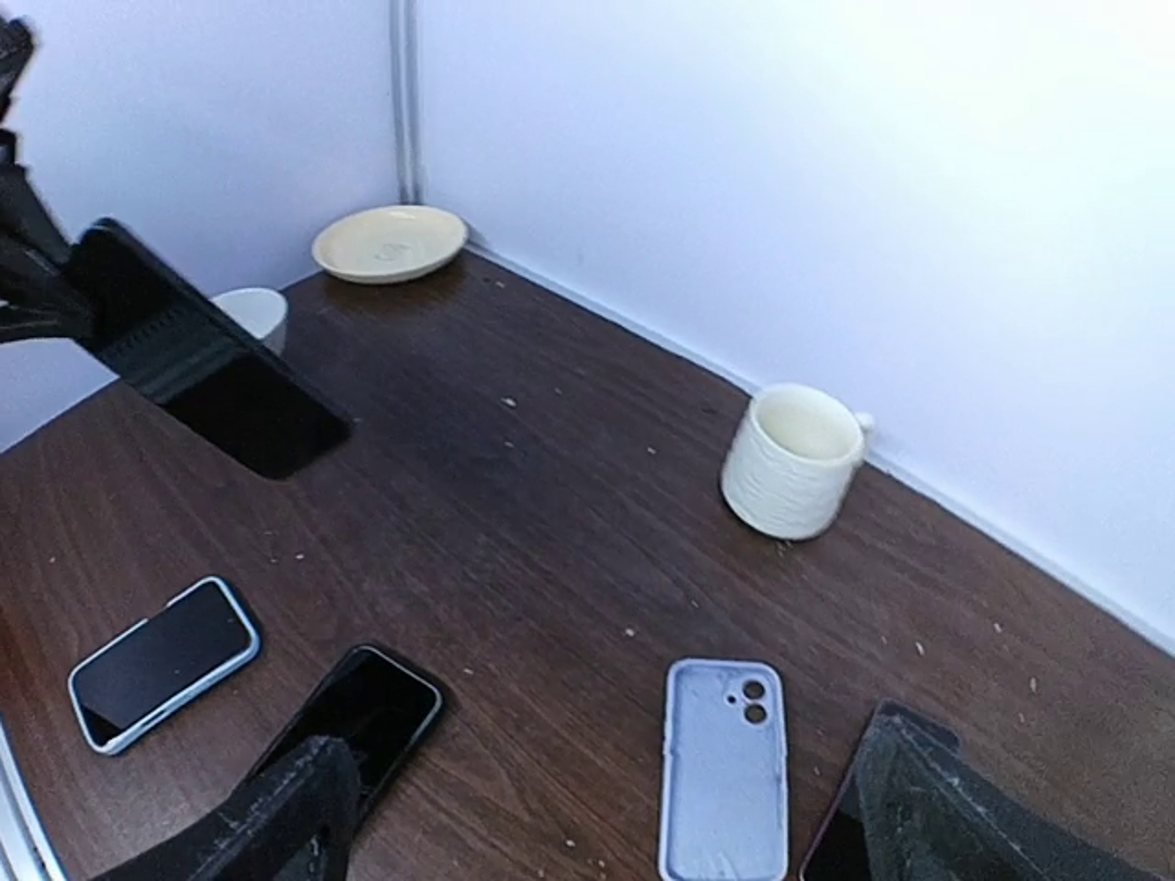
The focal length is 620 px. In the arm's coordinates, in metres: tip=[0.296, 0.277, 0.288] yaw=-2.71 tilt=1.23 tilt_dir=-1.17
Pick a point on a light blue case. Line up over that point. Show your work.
Light blue case: pixel (724, 784)
Spot straight below the gripper: below the picture
Error right in the picture ~ 0.089 m
Error up in the picture ~ 0.068 m
Picture right, in the arm's axes = (cos(yaw), sin(yaw)) = (cos(-2.71), sin(-2.71)) = (-0.908, -0.418)
Picture up, in the arm's axes = (-sin(yaw), cos(yaw)) = (0.418, -0.908)
Move = error right * picture right + error up * picture up = 0.089 * (-0.908, -0.418) + 0.068 * (0.418, -0.908) = (-0.052, -0.099) m
Goal = tip + move = (0.296, 0.277) + (-0.052, -0.099) = (0.244, 0.178) m
Length of the move = sqrt((-0.052)**2 + (-0.099)**2) = 0.112 m
Lined up before moving (within 0.02 m)? 0.112 >= 0.02, so no
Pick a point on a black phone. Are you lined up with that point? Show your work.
Black phone: pixel (380, 705)
Spot straight below the gripper: below the picture
Error right in the picture ~ -0.123 m
Error up in the picture ~ 0.110 m
Picture right, in the arm's axes = (cos(yaw), sin(yaw)) = (cos(-2.71), sin(-2.71)) = (-0.908, -0.418)
Picture up, in the arm's axes = (-sin(yaw), cos(yaw)) = (0.418, -0.908)
Move = error right * picture right + error up * picture up = -0.123 * (-0.908, -0.418) + 0.110 * (0.418, -0.908) = (0.158, -0.048) m
Goal = tip + move = (0.296, 0.277) + (0.158, -0.048) = (0.454, 0.229) m
Length of the move = sqrt(0.158**2 + (-0.048)**2) = 0.165 m
Lined up (within 0.02 m)? 0.165 >= 0.02, so no
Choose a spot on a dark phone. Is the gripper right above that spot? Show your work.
Dark phone: pixel (177, 349)
Spot straight below the gripper: below the picture
Error right in the picture ~ -0.170 m
Error up in the picture ~ 0.151 m
Picture right, in the arm's axes = (cos(yaw), sin(yaw)) = (cos(-2.71), sin(-2.71)) = (-0.908, -0.418)
Picture up, in the arm's axes = (-sin(yaw), cos(yaw)) = (0.418, -0.908)
Move = error right * picture right + error up * picture up = -0.170 * (-0.908, -0.418) + 0.151 * (0.418, -0.908) = (0.217, -0.066) m
Goal = tip + move = (0.296, 0.277) + (0.217, -0.066) = (0.513, 0.211) m
Length of the move = sqrt(0.217**2 + (-0.066)**2) = 0.227 m
Lined up (within 0.02 m)? 0.227 >= 0.02, so no
